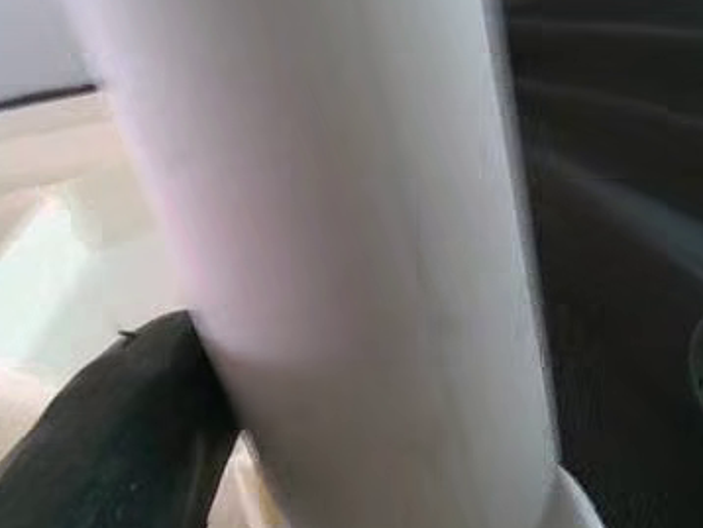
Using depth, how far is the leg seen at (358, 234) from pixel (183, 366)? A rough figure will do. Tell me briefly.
Approximately 2cm.
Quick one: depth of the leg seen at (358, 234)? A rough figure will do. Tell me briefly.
7cm, roughly.
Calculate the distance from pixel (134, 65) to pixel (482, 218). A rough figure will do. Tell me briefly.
Around 3cm.
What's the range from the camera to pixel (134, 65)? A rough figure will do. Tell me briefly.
Depth: 7cm.
